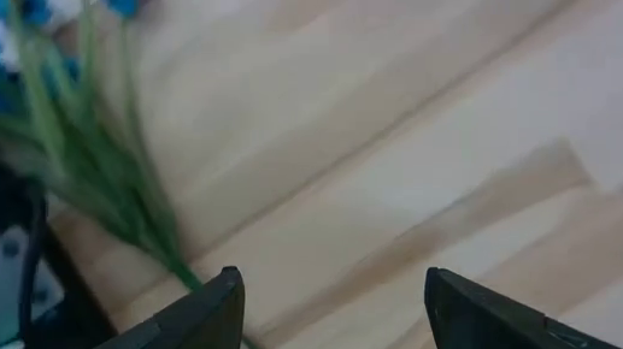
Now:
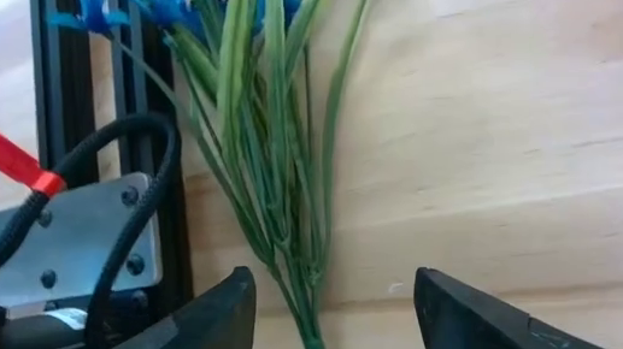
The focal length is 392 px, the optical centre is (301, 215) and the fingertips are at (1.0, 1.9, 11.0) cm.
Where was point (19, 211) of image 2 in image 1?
out of view
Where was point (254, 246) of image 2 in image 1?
[124, 239]
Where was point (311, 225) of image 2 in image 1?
[156, 208]
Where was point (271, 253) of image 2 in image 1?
[136, 236]
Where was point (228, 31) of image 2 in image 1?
[35, 103]
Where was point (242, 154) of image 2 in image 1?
[87, 182]
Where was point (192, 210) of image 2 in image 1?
[66, 241]
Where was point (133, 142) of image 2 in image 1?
out of view
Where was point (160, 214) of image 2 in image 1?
[46, 252]
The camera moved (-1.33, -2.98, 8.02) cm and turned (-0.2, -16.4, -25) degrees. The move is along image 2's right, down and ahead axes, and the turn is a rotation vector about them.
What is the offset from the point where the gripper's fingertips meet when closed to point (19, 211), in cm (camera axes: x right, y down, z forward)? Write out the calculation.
In image 1: out of view, so can't triangulate
Depth ≈ 13.8 cm
Right of the camera = (x − centre x) × depth ÷ focal length = (19 − 301) × 13.8 ÷ 392 = -9.9 cm
Down from the camera = (y − centre y) × depth ÷ focal length = (211 − 215) × 13.8 ÷ 392 = -0.1 cm
From the fingertips = (right, down, depth) − fingertips = (-9.9, -0.1, 13.8) − (1.0, 1.9, 11.0) = (-10.9, -2.0, 2.8) cm
Between the fingers? no
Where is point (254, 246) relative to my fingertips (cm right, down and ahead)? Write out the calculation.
In image 1: (124, 239)
Lens distortion: small
With the camera's turn undone = (124, 239) rotated by (0.2, 16.4, 25) degrees = (250, 188)
Disparity in y = 188 − 246 = -58 px
Pixels from centre = 188 − 215 = -27 px
Depth = (focal length × move down − pixels from centre × move ahead) ÷ disparity = (392 × (-2.98) − (-27) × 8.02) ÷ (-58) = (-1168.16 − (-216.54)) ÷ (-58) = -951.62 ÷ (-58) = 16.4 cm
Right of the camera = (x − centre x) × depth ÷ focal length = (254 − 301) × 16.4 ÷ 392 = -2.0 cm
Down from the camera = (y − centre y) × depth ÷ focal length = (246 − 215) × 16.4 ÷ 392 = 1.3 cm
From the fingertips = (right, down, depth) − fingertips = (-2.0, 1.3, 16.4) − (1.0, 1.9, 11.0) = (-3.0, -0.6, 5.4) cm
Between the fingers? no
